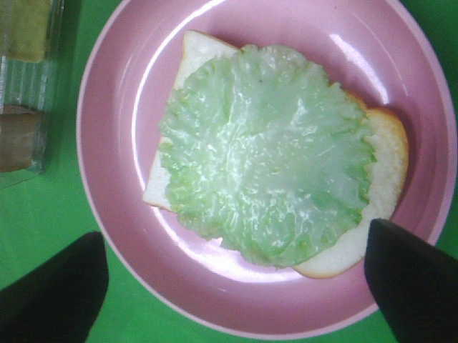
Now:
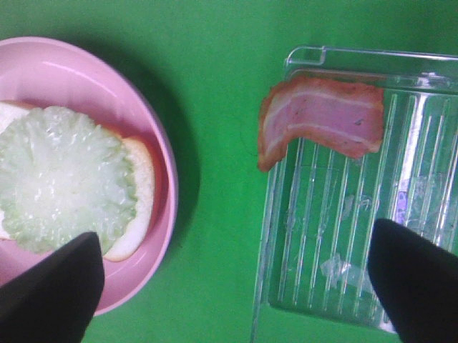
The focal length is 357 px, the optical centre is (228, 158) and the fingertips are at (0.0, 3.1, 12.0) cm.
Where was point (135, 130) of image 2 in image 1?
[376, 102]
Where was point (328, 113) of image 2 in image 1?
out of view
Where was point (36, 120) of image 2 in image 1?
[246, 62]
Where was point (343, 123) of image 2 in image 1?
out of view
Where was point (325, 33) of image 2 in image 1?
out of view
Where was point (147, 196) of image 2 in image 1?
[386, 201]
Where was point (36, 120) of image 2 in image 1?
[247, 62]
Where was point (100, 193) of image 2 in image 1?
[316, 179]
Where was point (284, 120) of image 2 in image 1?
out of view
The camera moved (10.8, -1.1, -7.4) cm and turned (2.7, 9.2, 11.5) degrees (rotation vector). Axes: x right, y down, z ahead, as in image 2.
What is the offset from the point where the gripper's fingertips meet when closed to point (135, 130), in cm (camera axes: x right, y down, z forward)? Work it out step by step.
Match in image 1: (376, 102)
Lens distortion: small
With the camera's turn undone = (376, 102) rotated by (-2.7, -9.2, -11.5) degrees = (301, 100)
Disparity in x = 301 - 135 = 166 px
Pixels from centre = 301 - 228 = 73 px
Depth = (focal length × move right - pixels from centre × move ahead) / disparity = (357 × 10.8 - 73 × (-7.4)) / 166 = (3855.6 - (-540.2)) / 166 = 4395.8 / 166 = 26.5 cm
Right of the camera = (x - centre x) × depth / focal length = (135 - 228) × 26.5 / 357 = -6.9 cm
Down from the camera = (y - centre y) × depth / focal length = (130 - 158) × 26.5 / 357 = -2.1 cm
Offset = (right, down, depth) - fingertips = (-6.9, -2.1, 26.5) - (0.0, 3.1, 12.0) = (-6.9, -5.2, 14.5) cm
Would closing now pinch that exact spot? no
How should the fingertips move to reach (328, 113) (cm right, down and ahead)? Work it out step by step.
Match in image 1: out of view, so can't triangulate
Estimated depth ≈ 23.6 cm
Right of the camera = (x - centre x) × depth / focal length = (328 - 228) × 23.6 / 357 = 6.6 cm
Down from the camera = (y - centre y) × depth / focal length = (113 - 158) × 23.6 / 357 = -3.0 cm
Offset = (right, down, depth) - fingertips = (6.6, -3.0, 23.6) - (0.0, 3.1, 12.0) = (6.6, -6.1, 11.6) cm
Would closing now pinch that exact spot? no
